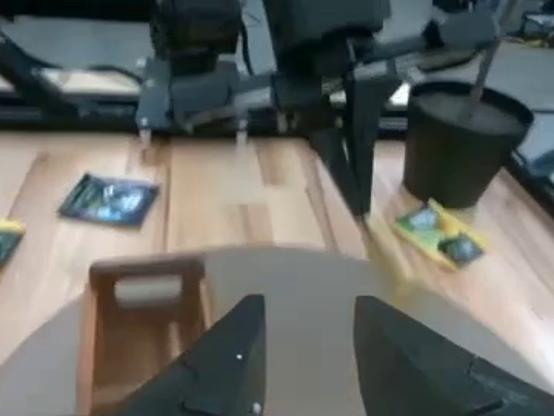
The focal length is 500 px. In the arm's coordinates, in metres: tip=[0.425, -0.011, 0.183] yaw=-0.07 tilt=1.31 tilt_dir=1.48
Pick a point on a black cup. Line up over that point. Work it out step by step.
Black cup: at (467, 134)
Where the gripper would land: below the picture
Offset right in the picture: about 0.173 m
Offset up in the picture: about 0.331 m
Picture right, in the arm's axes = (cos(yaw), sin(yaw)) = (cos(-0.07), sin(-0.07)) = (0.998, -0.070)
Picture up, in the arm's axes = (-sin(yaw), cos(yaw)) = (0.070, 0.998)
Move = offset right * picture right + offset up * picture up = 0.173 * (0.998, -0.070) + 0.331 * (0.070, 0.998) = (0.196, 0.318) m
New position = tip + move = (0.425, -0.011) + (0.196, 0.318) = (0.621, 0.307) m
Length of the move = sqrt(0.196^2 + 0.318^2) = 0.374 m
Lined up before the move (within 0.02 m)? 0.374 >= 0.02, so no
